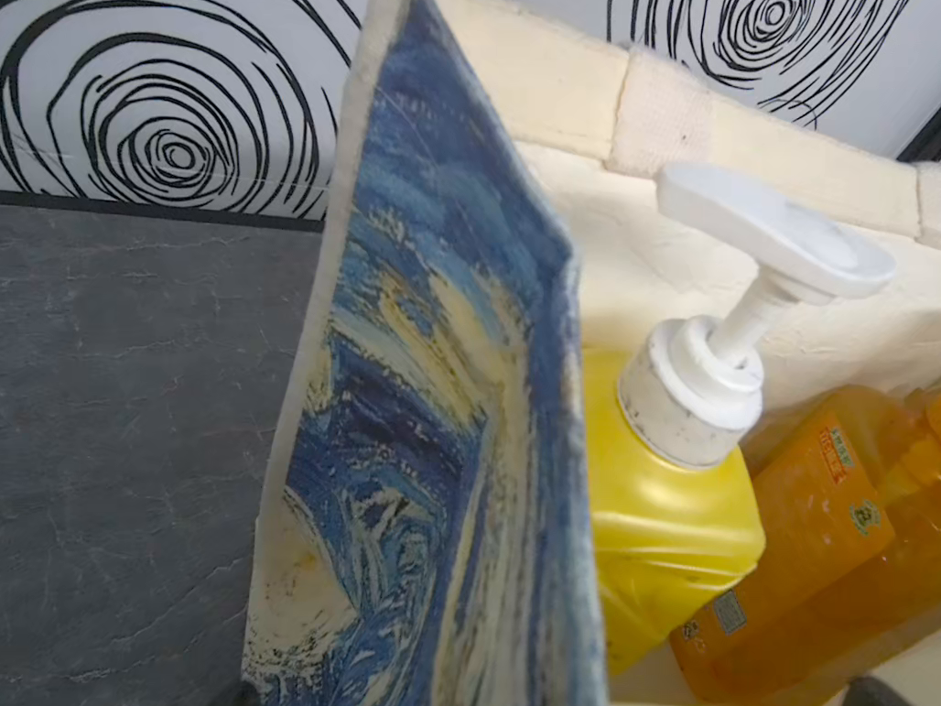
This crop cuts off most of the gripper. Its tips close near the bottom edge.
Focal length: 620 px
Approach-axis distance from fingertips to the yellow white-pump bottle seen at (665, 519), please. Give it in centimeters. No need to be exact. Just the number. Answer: 6
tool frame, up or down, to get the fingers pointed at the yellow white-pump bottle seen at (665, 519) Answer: down
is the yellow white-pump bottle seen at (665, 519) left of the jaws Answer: No
